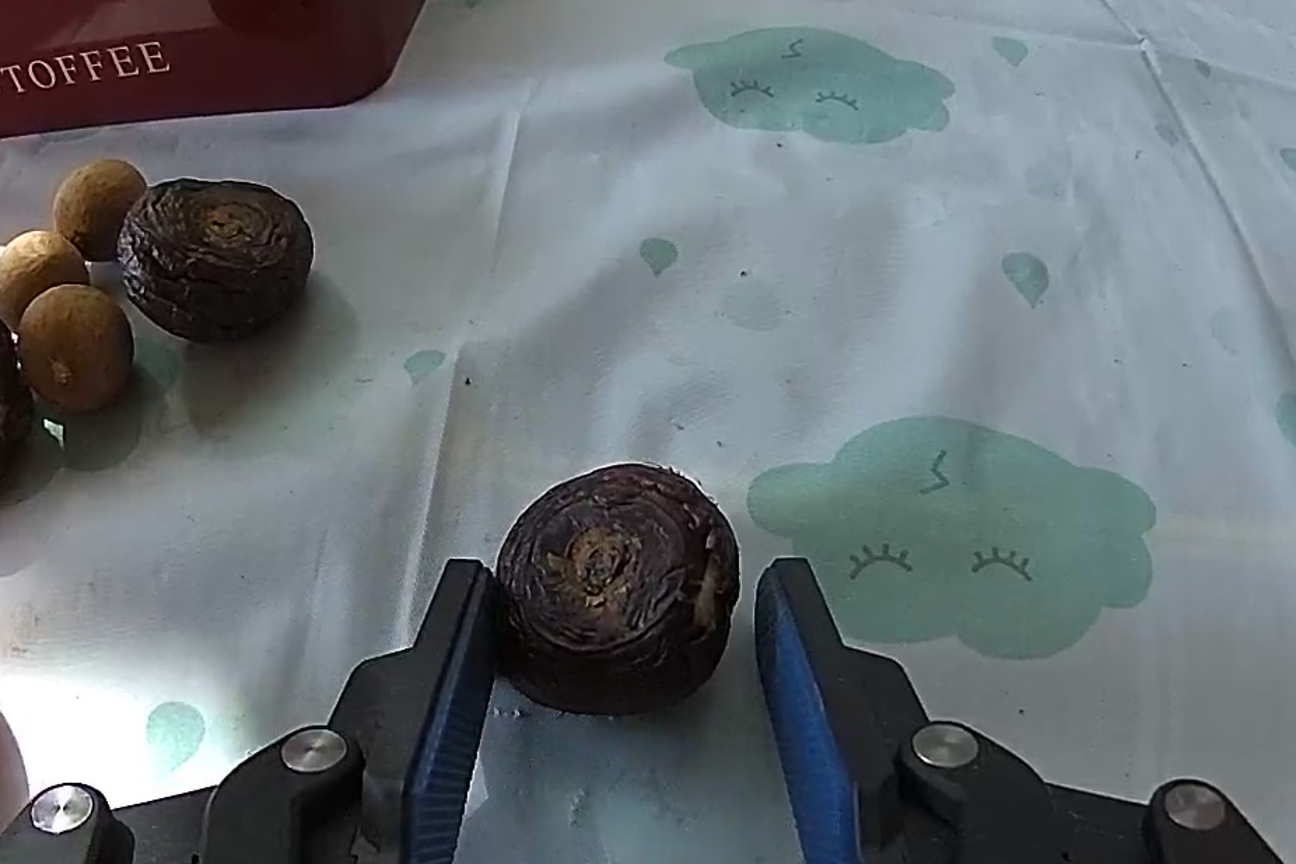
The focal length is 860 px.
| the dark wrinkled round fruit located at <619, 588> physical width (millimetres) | 33 |
